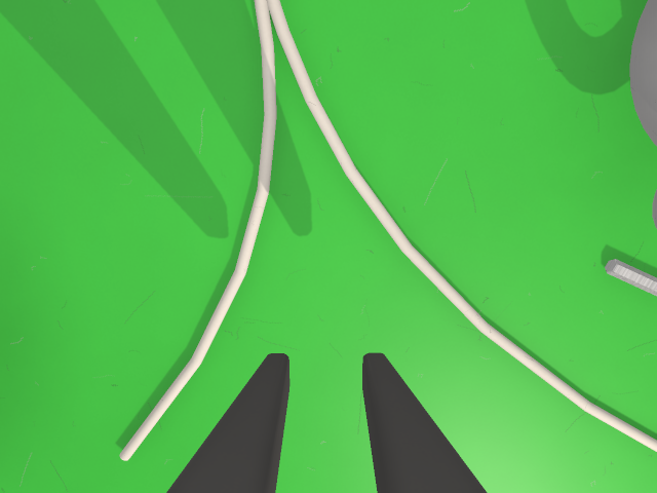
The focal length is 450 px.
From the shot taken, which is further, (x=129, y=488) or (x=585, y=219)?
(x=129, y=488)

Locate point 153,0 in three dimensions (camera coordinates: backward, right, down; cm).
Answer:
(-13.8, -5.3, -7.5)

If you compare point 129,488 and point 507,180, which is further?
point 129,488

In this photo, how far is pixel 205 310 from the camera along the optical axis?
0.532 feet

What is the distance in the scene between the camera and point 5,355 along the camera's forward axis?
16.4 cm

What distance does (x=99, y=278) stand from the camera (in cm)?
15.8

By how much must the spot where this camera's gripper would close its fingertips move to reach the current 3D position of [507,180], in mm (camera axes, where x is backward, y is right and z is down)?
(-21, 62, -59)

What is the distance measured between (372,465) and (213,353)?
77 millimetres

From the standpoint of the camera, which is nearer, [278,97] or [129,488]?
[278,97]

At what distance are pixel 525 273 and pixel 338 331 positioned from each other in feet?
0.23

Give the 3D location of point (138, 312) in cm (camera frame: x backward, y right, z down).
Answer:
(-16.2, -6.8, 2.4)

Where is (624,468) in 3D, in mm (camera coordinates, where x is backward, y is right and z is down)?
(-182, 119, 90)

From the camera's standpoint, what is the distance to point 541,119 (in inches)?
5.88

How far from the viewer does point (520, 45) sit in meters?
0.14

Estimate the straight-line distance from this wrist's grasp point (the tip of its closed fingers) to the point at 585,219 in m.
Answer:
0.10

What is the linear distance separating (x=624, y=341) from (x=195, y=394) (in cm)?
16.2

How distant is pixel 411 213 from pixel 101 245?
0.352ft

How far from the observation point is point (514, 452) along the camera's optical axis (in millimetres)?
179

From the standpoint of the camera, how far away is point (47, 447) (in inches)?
6.84

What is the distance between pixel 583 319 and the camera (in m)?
0.17

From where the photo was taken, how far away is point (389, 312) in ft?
0.54

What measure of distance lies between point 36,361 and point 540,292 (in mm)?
185

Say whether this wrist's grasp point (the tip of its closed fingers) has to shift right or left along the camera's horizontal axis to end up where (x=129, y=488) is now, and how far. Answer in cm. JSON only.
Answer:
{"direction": "left", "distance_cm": 7.8}

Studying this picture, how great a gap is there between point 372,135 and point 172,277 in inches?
3.33
